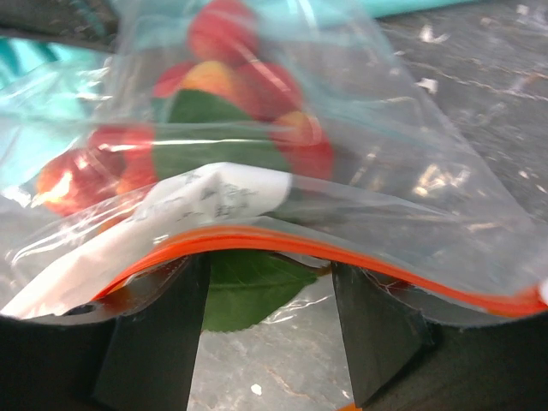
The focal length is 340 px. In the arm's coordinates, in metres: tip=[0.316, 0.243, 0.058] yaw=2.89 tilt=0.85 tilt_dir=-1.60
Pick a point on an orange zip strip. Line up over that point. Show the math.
Orange zip strip: pixel (225, 237)
Where the gripper would land: (269, 244)
Gap right in the image: about -0.013 m
Gap up in the image: about 0.006 m
Image right, in the arm's axes = (cos(yaw), sin(yaw)) = (cos(2.89), sin(2.89)) = (-0.969, 0.249)
Image up, in the arm's axes = (-sin(yaw), cos(yaw)) = (-0.249, -0.969)
Move = gap right * image right + gap up * image up = -0.013 * (-0.969, 0.249) + 0.006 * (-0.249, -0.969) = (0.011, -0.009) m
New position = tip + move = (0.316, 0.243) + (0.011, -0.009) = (0.327, 0.234) m
Length of the move = sqrt(0.011^2 + (-0.009)^2) = 0.014 m
Already lined up (within 0.02 m)? 0.014 < 0.02, so yes
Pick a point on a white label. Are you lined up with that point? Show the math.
White label: pixel (219, 192)
Where the gripper would land: (269, 244)
Gap right in the image: about -0.018 m
Gap up in the image: about 0.023 m
Image right, in the arm's axes = (cos(yaw), sin(yaw)) = (cos(2.89), sin(2.89)) = (-0.969, 0.249)
Image up, in the arm's axes = (-sin(yaw), cos(yaw)) = (-0.249, -0.969)
Move = gap right * image right + gap up * image up = -0.018 * (-0.969, 0.249) + 0.023 * (-0.249, -0.969) = (0.012, -0.027) m
New position = tip + move = (0.316, 0.243) + (0.012, -0.027) = (0.328, 0.216) m
Length of the move = sqrt(0.012^2 + (-0.027)^2) = 0.030 m
Lined up (within 0.02 m)? 0.030 >= 0.02, so no
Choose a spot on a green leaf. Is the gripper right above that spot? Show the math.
Green leaf: pixel (252, 282)
Where the gripper would land: (269, 244)
Gap right in the image: about -0.014 m
Gap up in the image: about -0.023 m
Image right, in the arm's axes = (cos(yaw), sin(yaw)) = (cos(2.89), sin(2.89)) = (-0.969, 0.249)
Image up, in the arm's axes = (-sin(yaw), cos(yaw)) = (-0.249, -0.969)
Move = gap right * image right + gap up * image up = -0.014 * (-0.969, 0.249) + (-0.023) * (-0.249, -0.969) = (0.019, 0.019) m
New position = tip + move = (0.316, 0.243) + (0.019, 0.019) = (0.335, 0.262) m
Length of the move = sqrt(0.019^2 + 0.019^2) = 0.027 m
Lined up (within 0.02 m)? 0.027 >= 0.02, so no
